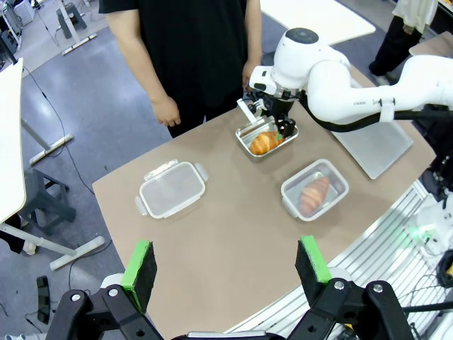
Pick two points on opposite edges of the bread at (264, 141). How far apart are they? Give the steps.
Actual size ≈ 6.0 cm
Edges: (260, 134), (270, 150)
Apparent size = sqrt((270 - 260)^2 + (150 - 134)^2) = 19 px
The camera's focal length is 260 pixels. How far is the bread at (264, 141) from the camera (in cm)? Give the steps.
Depth = focal length * actual size / apparent size = 260 * 6.0 / 19 = 82.1 cm
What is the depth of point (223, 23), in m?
0.644
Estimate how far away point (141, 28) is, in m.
0.600
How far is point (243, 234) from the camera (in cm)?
71.0
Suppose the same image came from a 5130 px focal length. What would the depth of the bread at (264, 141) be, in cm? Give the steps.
Depth = focal length * actual size / apparent size = 5130 * 6.0 / 19 = 1620.0 cm
